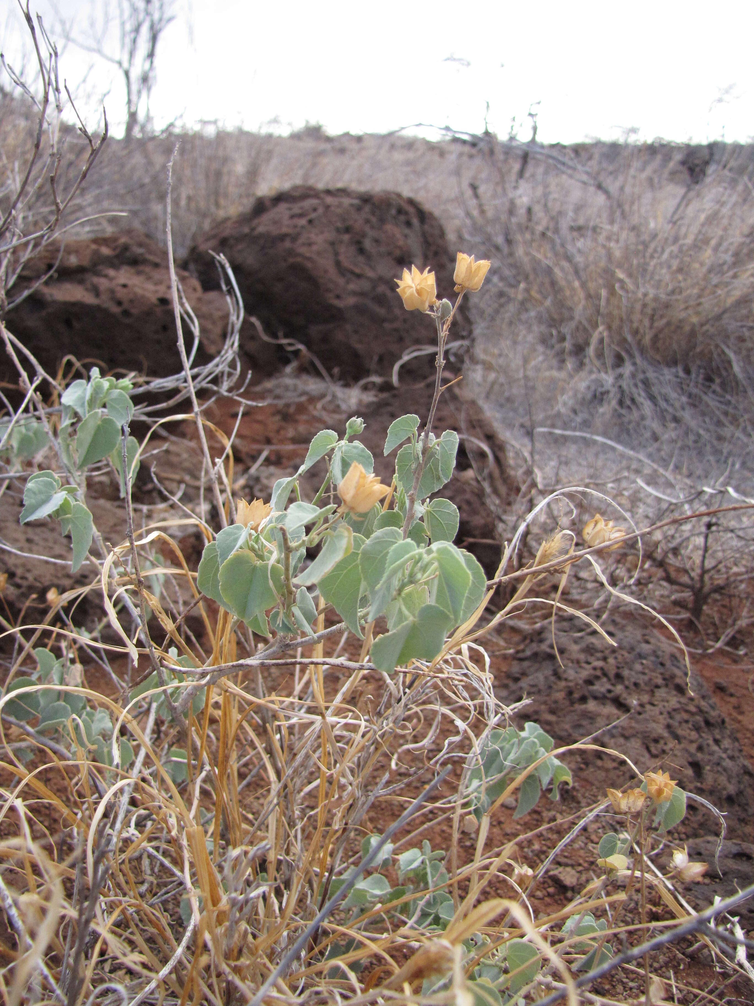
[INFO] the fuzzy green leaf at column 345, row 586 longest visible dimension (centimeters): 6
[INFO] the gray-green foliage at column 354, row 552 measured width (centimeters): 18
[INFO] the plant stem at column 433, row 408 z distance from camera (centimeters): 63
